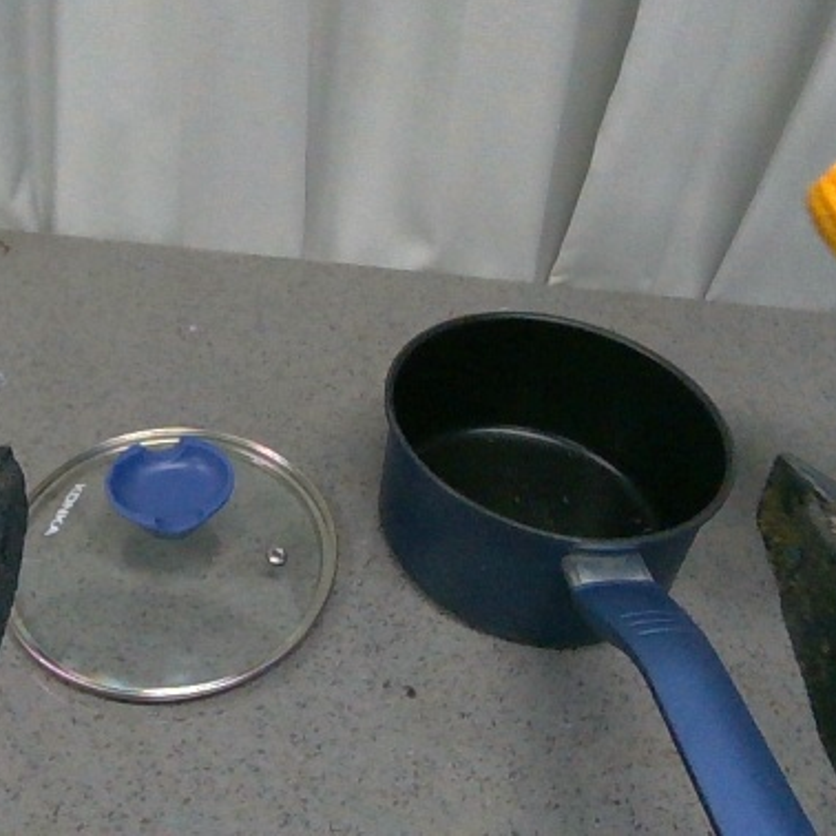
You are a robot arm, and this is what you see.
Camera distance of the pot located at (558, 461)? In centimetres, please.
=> It's roughly 52.4 cm from the lens.
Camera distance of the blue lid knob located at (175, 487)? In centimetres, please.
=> It's roughly 43.0 cm from the lens.
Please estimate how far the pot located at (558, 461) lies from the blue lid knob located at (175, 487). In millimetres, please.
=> Best guess: 233 mm.
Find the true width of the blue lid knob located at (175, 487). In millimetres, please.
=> Just about 60 mm.
